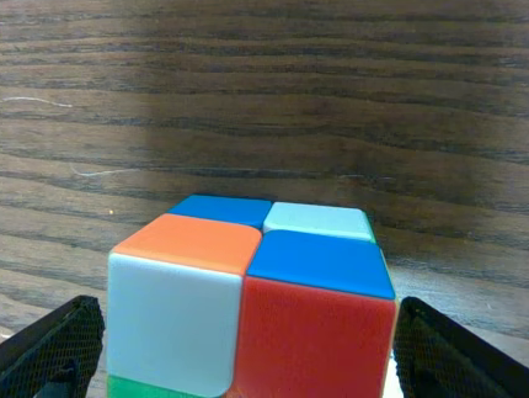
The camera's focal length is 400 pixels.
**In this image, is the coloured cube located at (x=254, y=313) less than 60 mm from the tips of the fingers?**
yes

